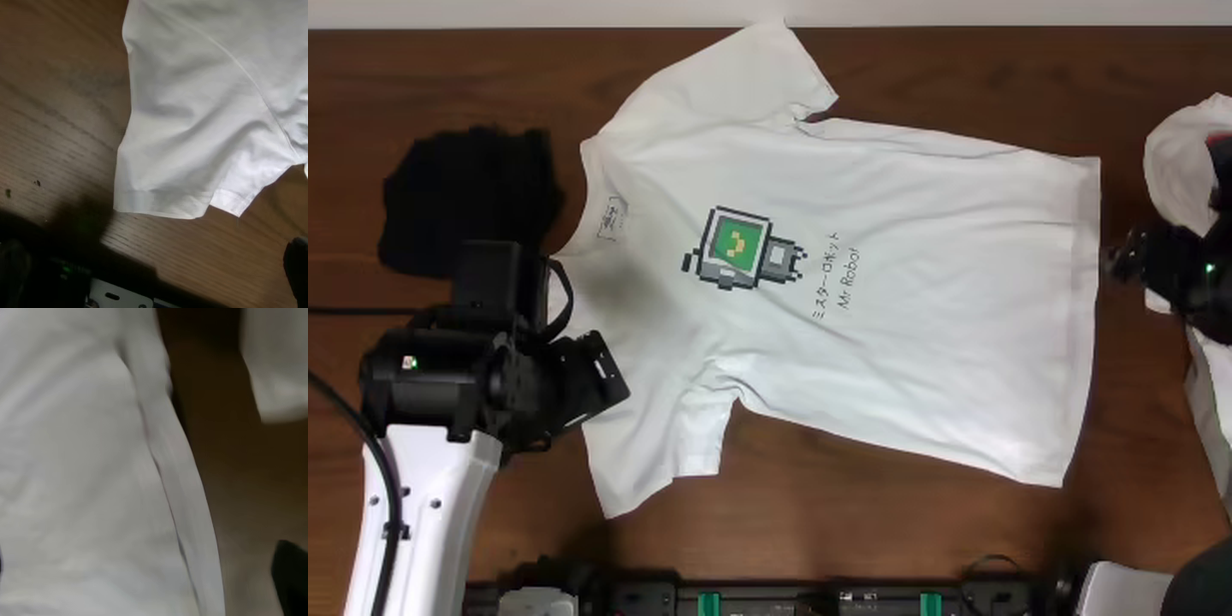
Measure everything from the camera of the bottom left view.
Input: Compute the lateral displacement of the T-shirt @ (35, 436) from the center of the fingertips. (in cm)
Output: 10.2cm left
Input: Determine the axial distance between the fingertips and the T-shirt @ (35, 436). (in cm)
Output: 19.3cm
